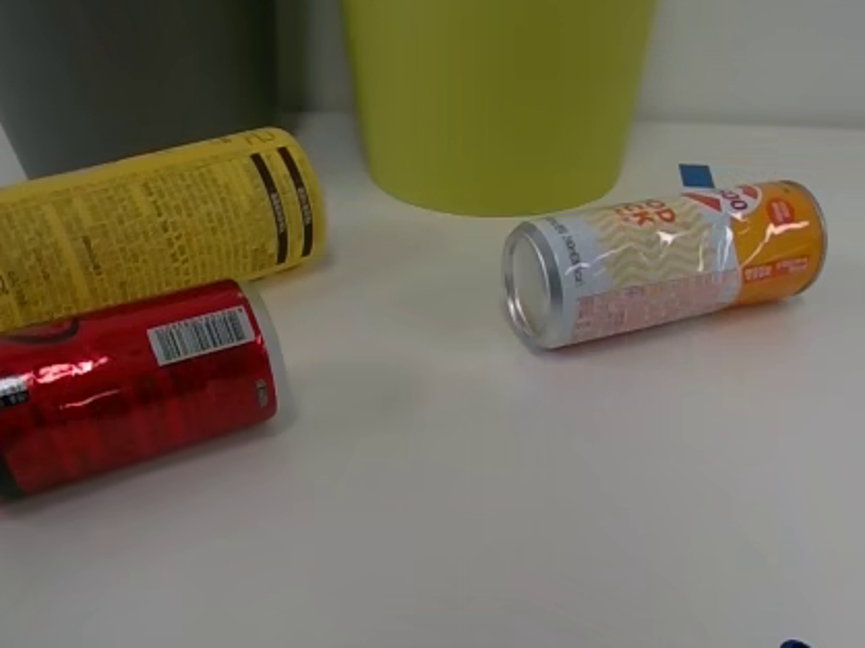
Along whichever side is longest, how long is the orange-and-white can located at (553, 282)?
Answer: 5.5 inches
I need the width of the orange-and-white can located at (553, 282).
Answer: 2.0 inches
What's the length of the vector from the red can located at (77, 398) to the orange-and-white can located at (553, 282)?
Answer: 6.8 inches
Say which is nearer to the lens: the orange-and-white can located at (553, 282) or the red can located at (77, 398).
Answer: the red can
